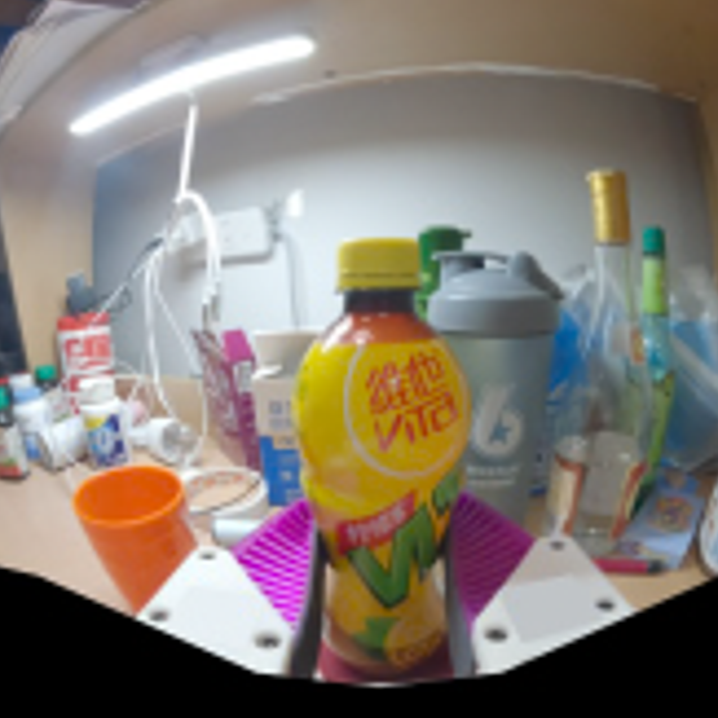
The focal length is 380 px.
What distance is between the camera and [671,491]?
258 millimetres

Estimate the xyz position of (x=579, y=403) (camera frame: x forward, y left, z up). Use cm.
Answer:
(22.4, -14.5, -3.1)

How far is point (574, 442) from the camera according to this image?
224mm

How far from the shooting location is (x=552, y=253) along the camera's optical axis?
502mm

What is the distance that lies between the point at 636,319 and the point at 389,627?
9.15 inches

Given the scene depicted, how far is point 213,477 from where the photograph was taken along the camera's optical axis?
15.53 inches

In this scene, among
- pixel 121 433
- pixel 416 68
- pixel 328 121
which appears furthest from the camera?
pixel 328 121

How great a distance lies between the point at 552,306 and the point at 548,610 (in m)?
0.19

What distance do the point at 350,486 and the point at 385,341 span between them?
0.04 meters

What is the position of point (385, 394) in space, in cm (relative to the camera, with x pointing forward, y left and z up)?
(9.7, -0.7, -0.9)

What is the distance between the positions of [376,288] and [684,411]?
13.55 inches

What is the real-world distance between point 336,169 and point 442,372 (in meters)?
0.54

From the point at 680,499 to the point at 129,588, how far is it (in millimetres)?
437

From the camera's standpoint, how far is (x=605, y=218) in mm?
200

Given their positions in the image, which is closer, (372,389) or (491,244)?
(372,389)

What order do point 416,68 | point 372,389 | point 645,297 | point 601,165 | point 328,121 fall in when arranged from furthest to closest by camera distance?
1. point 328,121
2. point 601,165
3. point 416,68
4. point 645,297
5. point 372,389

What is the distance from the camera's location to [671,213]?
1.422ft

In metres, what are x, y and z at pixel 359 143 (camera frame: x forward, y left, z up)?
(0.534, 0.004, 0.335)

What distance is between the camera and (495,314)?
8.22 inches

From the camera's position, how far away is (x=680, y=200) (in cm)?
42.2

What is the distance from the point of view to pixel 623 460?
0.20 m

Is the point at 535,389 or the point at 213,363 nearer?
the point at 535,389

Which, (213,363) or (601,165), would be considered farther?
(601,165)
